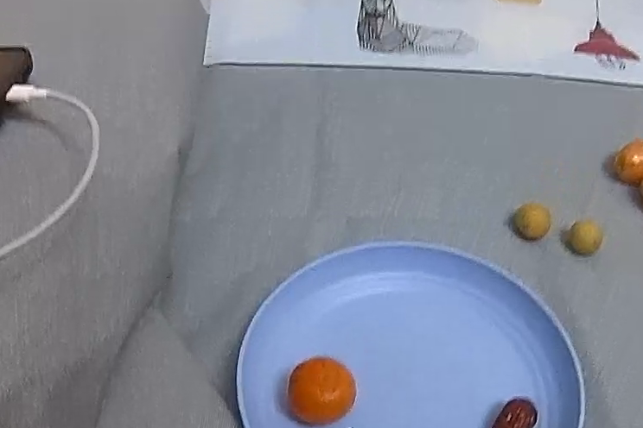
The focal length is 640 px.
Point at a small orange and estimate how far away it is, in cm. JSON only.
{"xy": [318, 386], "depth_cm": 34.3}
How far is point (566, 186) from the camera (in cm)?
50.2
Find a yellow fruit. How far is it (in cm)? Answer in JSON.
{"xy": [534, 217], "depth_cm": 45.5}
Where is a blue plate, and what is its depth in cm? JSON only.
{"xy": [438, 335], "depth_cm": 39.7}
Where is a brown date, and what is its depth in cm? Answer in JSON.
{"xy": [515, 420], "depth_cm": 34.7}
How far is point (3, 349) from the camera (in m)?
0.232
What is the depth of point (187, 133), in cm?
39.5
